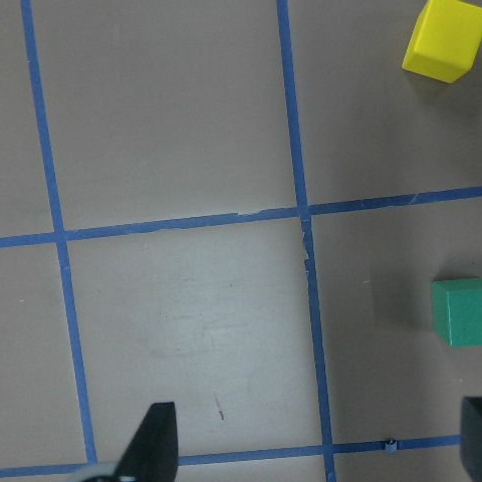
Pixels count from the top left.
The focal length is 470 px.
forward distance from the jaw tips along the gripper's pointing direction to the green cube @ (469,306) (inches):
9.4
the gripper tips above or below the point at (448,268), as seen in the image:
below
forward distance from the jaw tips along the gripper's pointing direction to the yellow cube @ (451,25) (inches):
9.5
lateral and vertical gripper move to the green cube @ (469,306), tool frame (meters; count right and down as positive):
(0.149, 0.024)
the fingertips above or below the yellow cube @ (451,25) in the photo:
below
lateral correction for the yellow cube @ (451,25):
right
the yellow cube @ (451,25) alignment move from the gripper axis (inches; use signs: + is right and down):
(4.9, -8.2)
